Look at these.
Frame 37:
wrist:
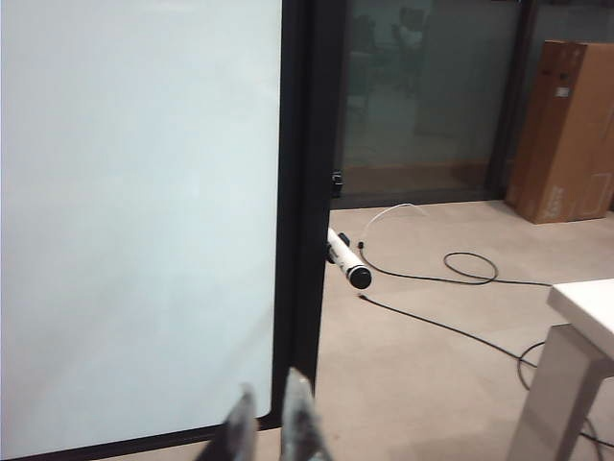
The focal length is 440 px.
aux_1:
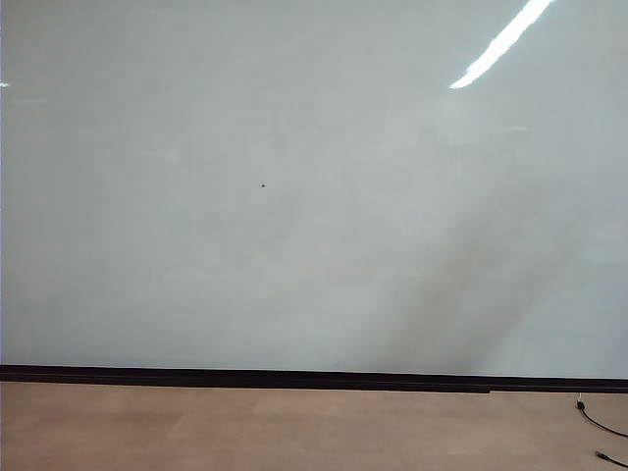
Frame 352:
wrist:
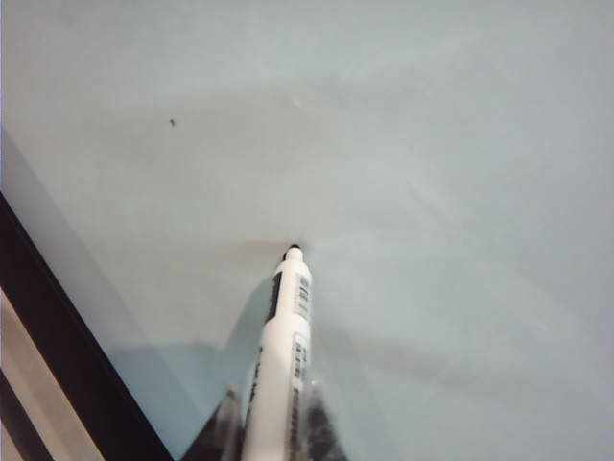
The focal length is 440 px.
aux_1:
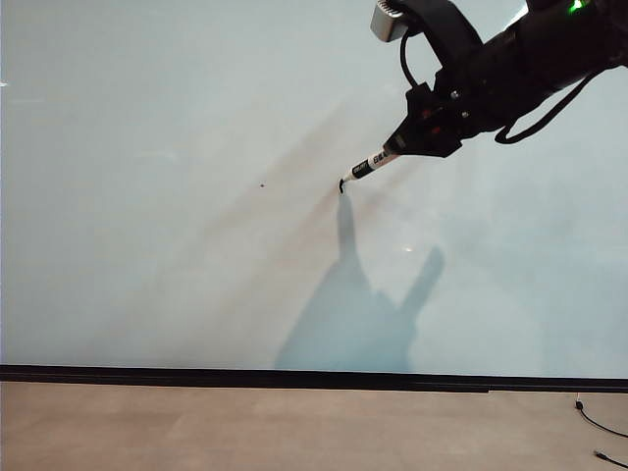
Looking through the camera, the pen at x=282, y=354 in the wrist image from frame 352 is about 0.1m away.
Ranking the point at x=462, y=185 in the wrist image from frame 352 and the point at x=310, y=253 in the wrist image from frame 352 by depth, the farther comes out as the point at x=310, y=253 in the wrist image from frame 352.
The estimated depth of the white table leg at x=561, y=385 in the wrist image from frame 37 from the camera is 0.5m.
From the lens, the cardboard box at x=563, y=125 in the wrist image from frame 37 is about 2.4m away.
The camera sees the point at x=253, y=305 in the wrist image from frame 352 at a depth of 0.2m.
